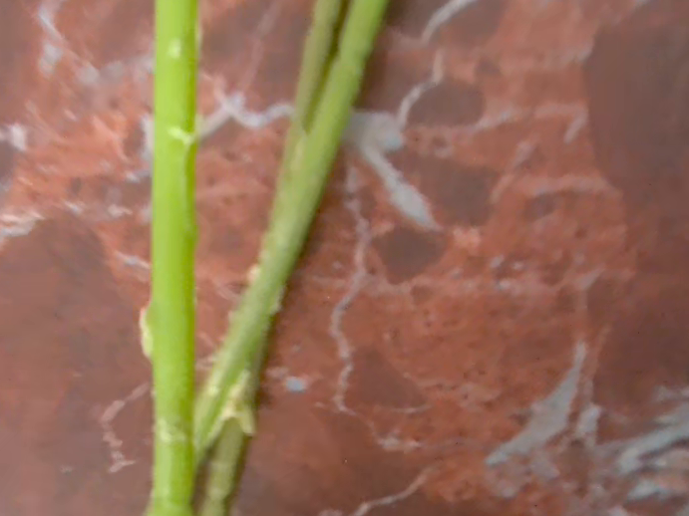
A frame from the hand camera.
Operator: Is the separation between the spot at pixel [79, 47] and the camera under 9 cm?
A: No
B: Yes
Robot: A
Operator: distance from camera to the spot at pixel [233, 298]?
A: 18.3 cm
B: 4.4 cm
C: 11.4 cm
D: 7.0 cm
Robot: C
Operator: What's the camera's distance to the spot at pixel [443, 315]?
A: 110.3 cm
B: 50.8 cm
C: 23.4 cm
D: 10.8 cm
Robot: D
Operator: How far away from the viewer does the spot at pixel [548, 9] sit?
A: 11.0 cm
B: 33.2 cm
C: 19.1 cm
D: 57.5 cm
Robot: A
Operator: Depth estimate for the spot at pixel [503, 333], please.
A: 10.6 cm
B: 7.0 cm
Robot: A
